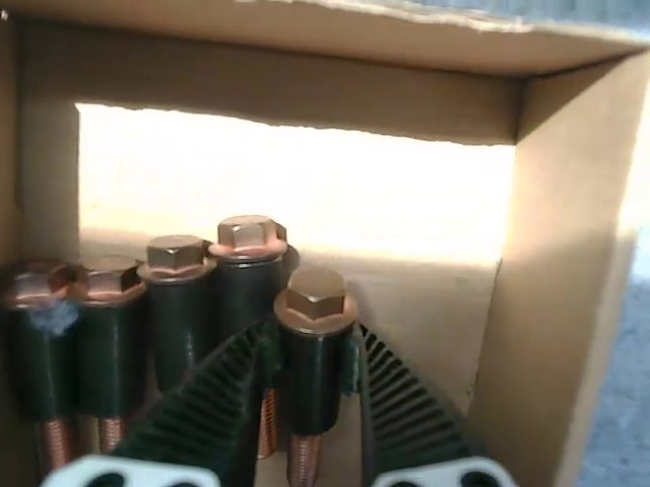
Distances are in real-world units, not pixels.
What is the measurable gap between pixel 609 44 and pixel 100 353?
0.451 feet

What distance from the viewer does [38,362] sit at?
0.405 ft

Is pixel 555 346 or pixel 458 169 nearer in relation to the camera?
pixel 555 346

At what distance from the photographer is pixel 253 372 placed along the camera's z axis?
0.101 m

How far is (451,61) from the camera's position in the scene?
115mm

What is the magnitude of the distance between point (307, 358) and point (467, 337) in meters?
0.061

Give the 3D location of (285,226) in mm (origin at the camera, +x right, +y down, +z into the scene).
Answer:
(-15, -5, 135)

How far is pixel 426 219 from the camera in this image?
5.37 inches

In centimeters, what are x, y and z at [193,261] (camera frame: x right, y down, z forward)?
(-3.8, 0.5, 12.1)

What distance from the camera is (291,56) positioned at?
125mm

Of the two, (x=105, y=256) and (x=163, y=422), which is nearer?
(x=163, y=422)

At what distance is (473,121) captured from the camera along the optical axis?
13.0 centimetres

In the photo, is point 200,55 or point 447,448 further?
point 200,55

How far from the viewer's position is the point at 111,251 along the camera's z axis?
0.443 feet

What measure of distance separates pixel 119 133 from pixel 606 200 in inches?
4.80

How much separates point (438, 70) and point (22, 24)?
0.363 ft

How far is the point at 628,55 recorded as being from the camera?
0.287 ft

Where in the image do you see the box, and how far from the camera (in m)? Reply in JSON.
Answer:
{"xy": [554, 254], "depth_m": 0.110}
